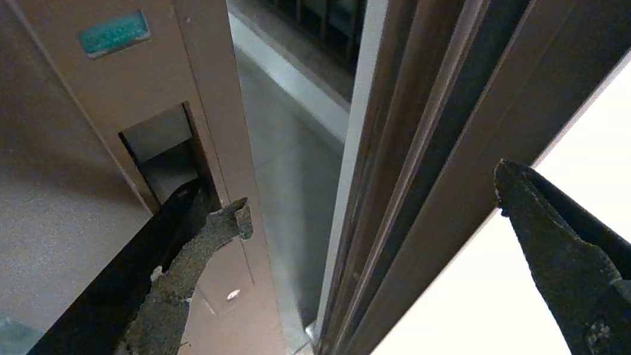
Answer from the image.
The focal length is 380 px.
Distance of the spot at (510, 39) relative to the spot at (443, 215)? Give it in millimetres. A rough figure will do.
Roughly 153 millimetres.
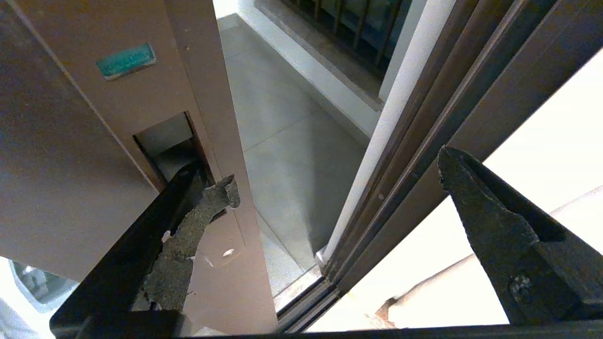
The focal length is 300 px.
Distance of the balcony floor near (282, 141) relative to the spot at (310, 141)? Give it in millimetres. A rough figure will do.
Roughly 130 millimetres.
